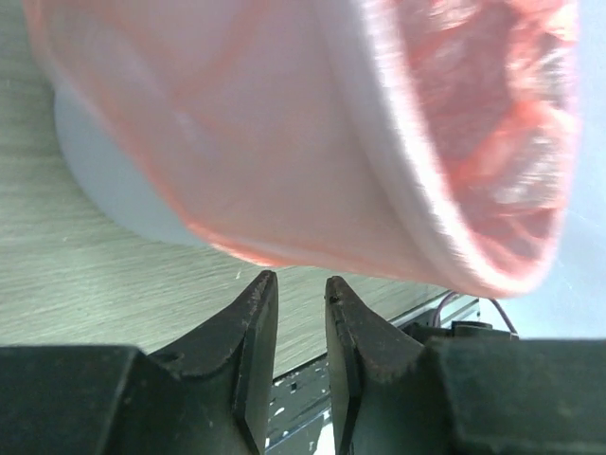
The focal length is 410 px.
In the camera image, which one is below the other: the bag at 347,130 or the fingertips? the fingertips
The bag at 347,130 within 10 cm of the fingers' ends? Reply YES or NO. YES
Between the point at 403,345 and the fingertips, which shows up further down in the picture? the point at 403,345
